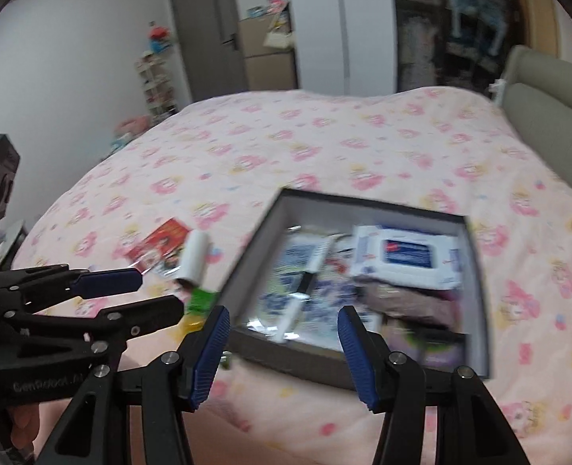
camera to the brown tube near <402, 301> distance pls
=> 10.2 inches
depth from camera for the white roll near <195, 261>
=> 15.1 inches
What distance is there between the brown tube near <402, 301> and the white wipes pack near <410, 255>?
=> 2.7 inches
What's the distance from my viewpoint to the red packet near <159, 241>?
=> 17.7 inches
